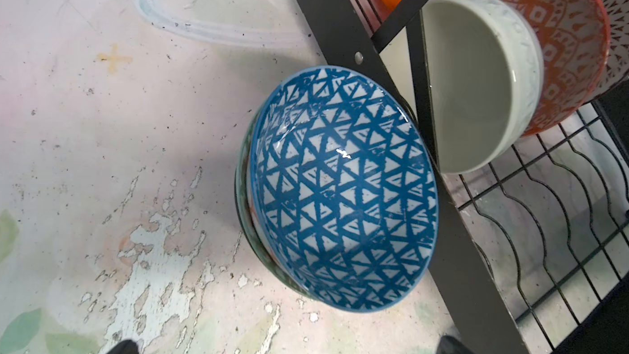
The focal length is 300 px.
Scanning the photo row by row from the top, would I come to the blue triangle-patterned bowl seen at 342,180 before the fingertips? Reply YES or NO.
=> YES.
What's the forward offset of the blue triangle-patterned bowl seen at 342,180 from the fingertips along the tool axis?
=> 0.116 metres.
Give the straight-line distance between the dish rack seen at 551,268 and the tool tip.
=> 0.313 metres.
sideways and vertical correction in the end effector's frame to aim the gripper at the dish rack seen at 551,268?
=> Right 0.252 metres; down 0.109 metres.
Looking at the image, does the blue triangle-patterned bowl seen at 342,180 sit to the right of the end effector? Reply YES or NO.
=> YES.
